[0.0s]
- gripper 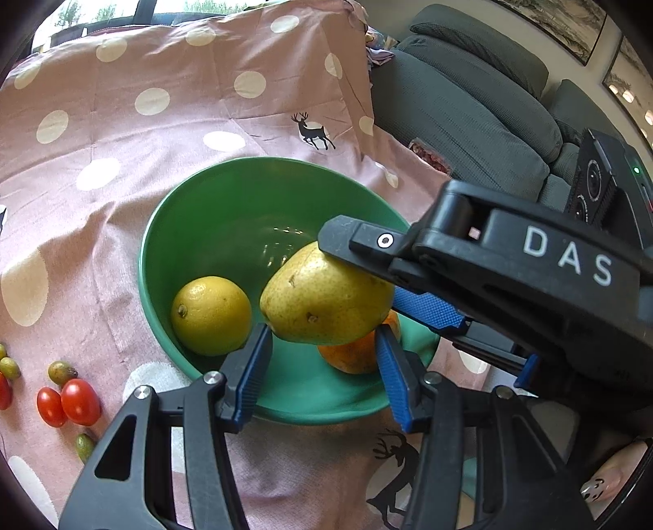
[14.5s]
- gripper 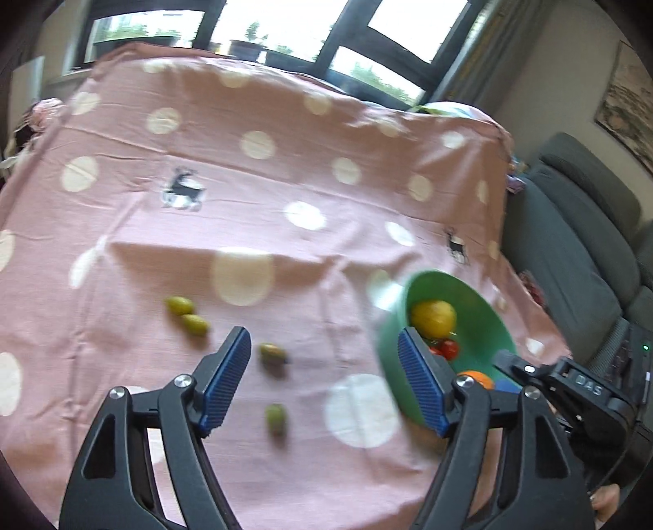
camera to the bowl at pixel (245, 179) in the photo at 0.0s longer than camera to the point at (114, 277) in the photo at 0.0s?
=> yes
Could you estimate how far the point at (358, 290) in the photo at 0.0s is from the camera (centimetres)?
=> I'd estimate 9.9 cm.
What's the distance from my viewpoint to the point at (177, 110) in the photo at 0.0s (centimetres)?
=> The point at (177, 110) in the photo at 0.0s sits about 31.4 cm away.
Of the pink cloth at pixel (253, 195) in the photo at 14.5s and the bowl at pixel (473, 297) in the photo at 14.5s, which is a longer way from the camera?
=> The pink cloth.
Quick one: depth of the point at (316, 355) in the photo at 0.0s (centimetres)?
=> That's 18.6 cm.
